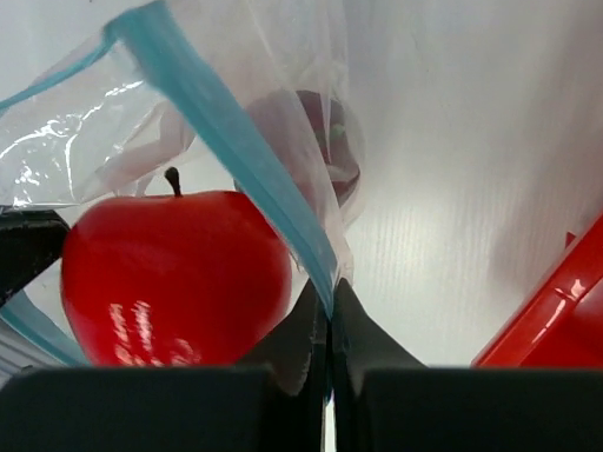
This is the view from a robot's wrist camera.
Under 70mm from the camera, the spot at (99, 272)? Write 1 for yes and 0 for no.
0
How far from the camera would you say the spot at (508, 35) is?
Approx. 211mm.
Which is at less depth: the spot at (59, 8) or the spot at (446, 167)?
The spot at (446, 167).
